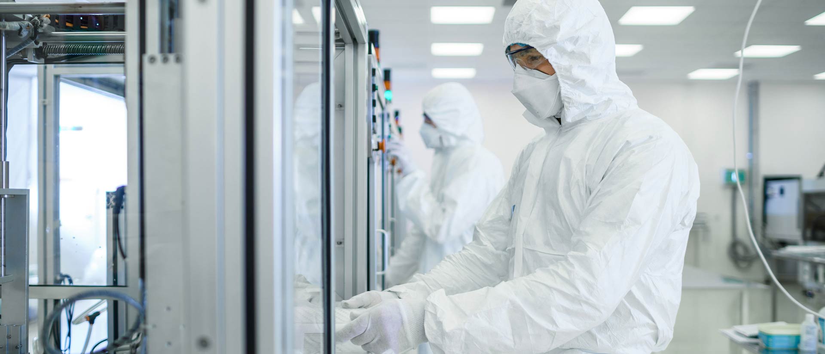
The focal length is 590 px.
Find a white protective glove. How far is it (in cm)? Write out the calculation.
Position in the image: (368, 300)
Edges: (340, 304), (397, 294)
Size in the image = sqrt((397 - 340)^2 + (304 - 294)^2) = 58 px
Real size: about 11.7 cm
Depth = focal length * real size / size in the image = 590 * 11.7 / 58 = 119.0 cm
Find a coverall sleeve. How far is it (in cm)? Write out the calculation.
Position in the image: (583, 269)
Edges: (435, 351), (695, 167)
Size in the image = sqrt((695 - 435)^2 + (351 - 167)^2) = 319 px
Real size: about 54.7 cm
Depth = focal length * real size / size in the image = 590 * 54.7 / 319 = 101.2 cm
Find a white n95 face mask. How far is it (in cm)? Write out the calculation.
Position in the image: (538, 92)
Edges: (515, 70), (557, 113)
Size in the image = sqrt((557 - 515)^2 + (113 - 70)^2) = 60 px
Real size: about 12.9 cm
Depth = focal length * real size / size in the image = 590 * 12.9 / 60 = 126.8 cm
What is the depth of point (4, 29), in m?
1.36
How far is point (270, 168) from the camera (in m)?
0.73
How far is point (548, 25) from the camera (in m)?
1.20
